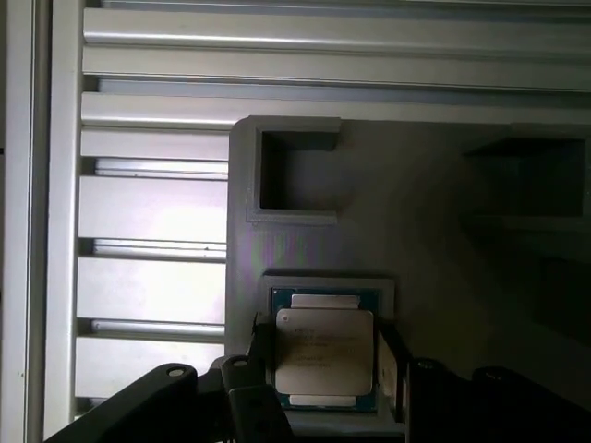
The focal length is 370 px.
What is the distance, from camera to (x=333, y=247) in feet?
0.55

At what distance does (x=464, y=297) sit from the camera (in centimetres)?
16.9

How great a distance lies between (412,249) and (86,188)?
15.8 centimetres

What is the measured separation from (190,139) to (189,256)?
0.184ft

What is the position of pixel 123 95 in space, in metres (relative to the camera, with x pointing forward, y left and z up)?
(0.174, 0.083, 0.063)

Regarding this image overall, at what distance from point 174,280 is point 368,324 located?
9.4cm

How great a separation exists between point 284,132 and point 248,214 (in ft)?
0.11

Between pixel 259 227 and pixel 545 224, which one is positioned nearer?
pixel 545 224

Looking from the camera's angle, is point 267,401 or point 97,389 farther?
point 97,389

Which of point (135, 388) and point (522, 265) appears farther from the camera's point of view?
point (522, 265)

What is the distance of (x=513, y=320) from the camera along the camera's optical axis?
169 mm

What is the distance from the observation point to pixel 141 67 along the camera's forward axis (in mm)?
174

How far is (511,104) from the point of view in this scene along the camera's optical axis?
0.563 ft

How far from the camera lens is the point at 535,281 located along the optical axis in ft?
0.55

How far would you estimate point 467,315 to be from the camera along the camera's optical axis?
169 mm

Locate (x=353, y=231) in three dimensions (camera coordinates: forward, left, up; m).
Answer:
(0.168, -0.026, -0.002)

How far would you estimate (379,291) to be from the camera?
160 mm
